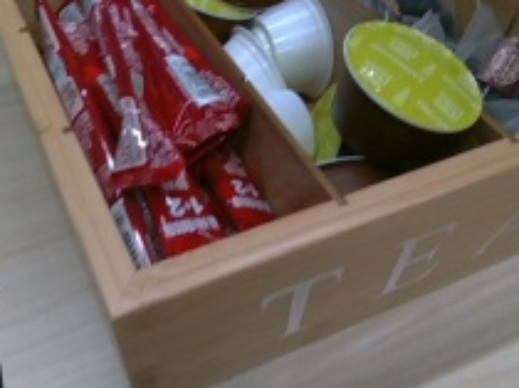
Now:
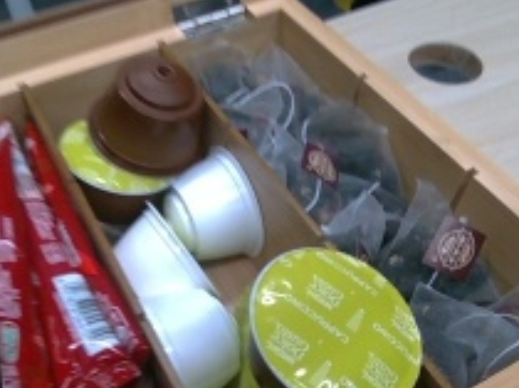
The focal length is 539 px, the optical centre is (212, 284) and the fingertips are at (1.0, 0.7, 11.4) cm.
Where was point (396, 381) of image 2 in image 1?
[461, 115]
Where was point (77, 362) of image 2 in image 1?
[187, 111]
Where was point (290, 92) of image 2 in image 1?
out of view
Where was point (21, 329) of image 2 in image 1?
[144, 78]
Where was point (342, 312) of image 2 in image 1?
[417, 62]
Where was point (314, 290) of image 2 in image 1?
[394, 46]
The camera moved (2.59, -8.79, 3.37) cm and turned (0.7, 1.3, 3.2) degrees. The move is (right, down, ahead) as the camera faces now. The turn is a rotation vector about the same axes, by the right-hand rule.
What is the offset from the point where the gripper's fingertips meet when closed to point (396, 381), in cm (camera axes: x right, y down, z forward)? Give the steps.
In image 1: (461, 115)
Lens distortion: small
Corrected for the turn = (461, 115) rotated by (-0.7, -1.3, -3.2) degrees = (436, 111)
Disparity in y = 111 - 381 = -270 px
Pixels from centre = 111 - 284 = -173 px
Depth = (focal length * move down - pixels from centre * move ahead) / disparity = (539 * (-8.79) - (-173) * 3.37) / (-270) = (-4737.81 - (-583.01)) / (-270) = -4154.8 / (-270) = 15.4 cm
Right of the camera = (x - centre x) * depth / focal length = (396 - 212) * 15.4 / 539 = 5.3 cm
Down from the camera = (y - centre y) * depth / focal length = (381 - 284) * 15.4 / 539 = 2.8 cm
Offset = (right, down, depth) - fingertips = (5.3, 2.8, 15.4) - (1.0, 0.7, 11.4) = (4.3, 2.1, 4.0) cm
Is that point where the fingertips would close? no
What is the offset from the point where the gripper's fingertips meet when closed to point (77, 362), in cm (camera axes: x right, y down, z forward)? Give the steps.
In image 1: (187, 111)
Lens distortion: small
Corrected for the turn = (187, 111) rotated by (-0.7, -1.3, -3.2) degrees = (165, 120)
Disparity in y = 120 - 362 = -242 px
Pixels from centre = 120 - 284 = -164 px
Depth = (focal length * move down - pixels from centre * move ahead) / disparity = (539 * (-8.79) - (-164) * 3.37) / (-242) = (-4737.81 - (-552.68)) / (-242) = -4185.13 / (-242) = 17.3 cm
Right of the camera = (x - centre x) * depth / focal length = (77 - 212) * 17.3 / 539 = -4.3 cm
Down from the camera = (y - centre y) * depth / focal length = (362 - 284) * 17.3 / 539 = 2.5 cm
Offset = (right, down, depth) - fingertips = (-4.3, 2.5, 17.3) - (1.0, 0.7, 11.4) = (-5.3, 1.8, 5.9) cm
Is that point where the fingertips would close? no
